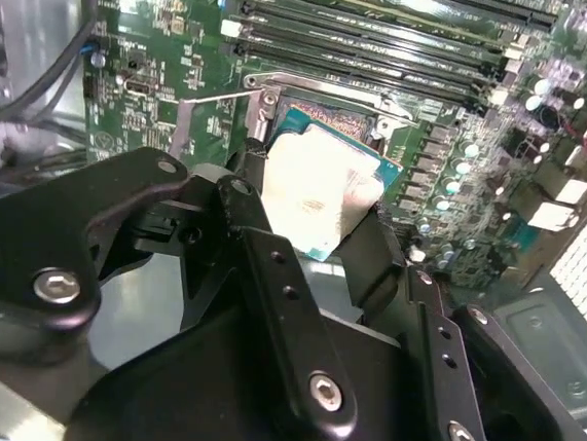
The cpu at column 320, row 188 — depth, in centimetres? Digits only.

14.0

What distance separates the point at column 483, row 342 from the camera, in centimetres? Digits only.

10.5

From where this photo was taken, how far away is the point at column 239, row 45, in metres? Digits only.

0.211

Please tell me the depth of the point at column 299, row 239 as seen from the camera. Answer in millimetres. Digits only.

151

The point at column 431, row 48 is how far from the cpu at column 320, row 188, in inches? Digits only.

5.3

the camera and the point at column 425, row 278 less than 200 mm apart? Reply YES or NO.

YES.

